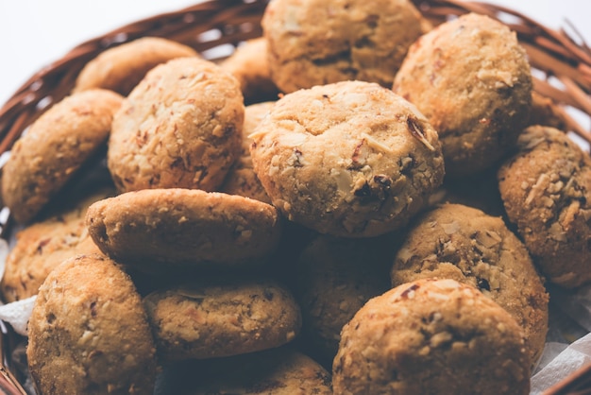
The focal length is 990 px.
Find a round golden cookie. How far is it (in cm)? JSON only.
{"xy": [184, 230], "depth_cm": 27.4}
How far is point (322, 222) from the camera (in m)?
0.290
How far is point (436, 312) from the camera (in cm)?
26.2
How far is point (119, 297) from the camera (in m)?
0.283
